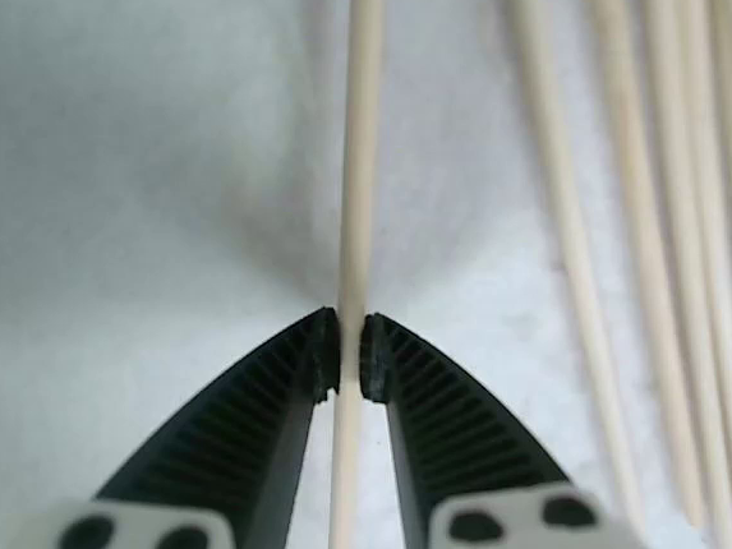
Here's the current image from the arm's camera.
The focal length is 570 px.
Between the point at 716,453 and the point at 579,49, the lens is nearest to the point at 579,49.
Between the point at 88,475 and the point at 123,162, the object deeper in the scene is the point at 88,475.
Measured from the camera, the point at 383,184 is 13.9 centimetres away.
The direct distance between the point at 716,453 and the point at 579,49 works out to 12.6 centimetres.
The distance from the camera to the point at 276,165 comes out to 13.4 centimetres.
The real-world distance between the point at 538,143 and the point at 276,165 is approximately 6.3 centimetres.
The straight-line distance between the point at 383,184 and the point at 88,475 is 10.9 centimetres.
